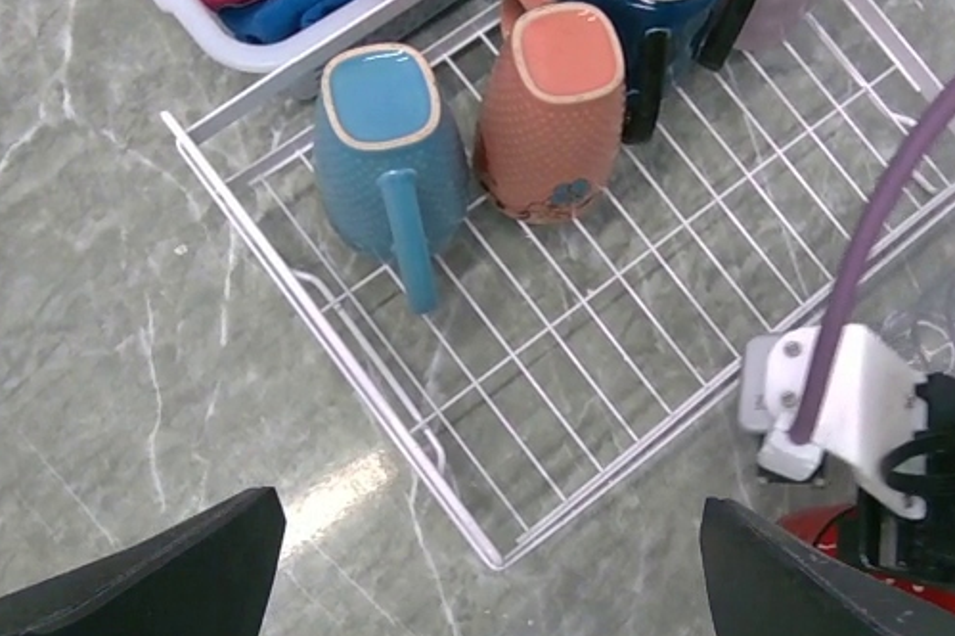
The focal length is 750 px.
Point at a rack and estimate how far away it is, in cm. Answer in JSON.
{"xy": [584, 340], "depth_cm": 47.7}
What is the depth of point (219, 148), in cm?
47.3
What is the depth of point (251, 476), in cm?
44.7
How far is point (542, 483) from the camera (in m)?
0.462
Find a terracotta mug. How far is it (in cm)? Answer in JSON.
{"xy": [554, 96], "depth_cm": 33.8}
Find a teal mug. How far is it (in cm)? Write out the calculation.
Pixel: (389, 144)
Opposite edges: (356, 50), (433, 307)
Span in pixels = sqrt((433 - 356)^2 + (307 - 50)^2) = 268 px
Actual span ≈ 12.2 cm
Distance = focal length * actual span / span in pixels = 750 * 12.2 / 268 = 34.1 cm
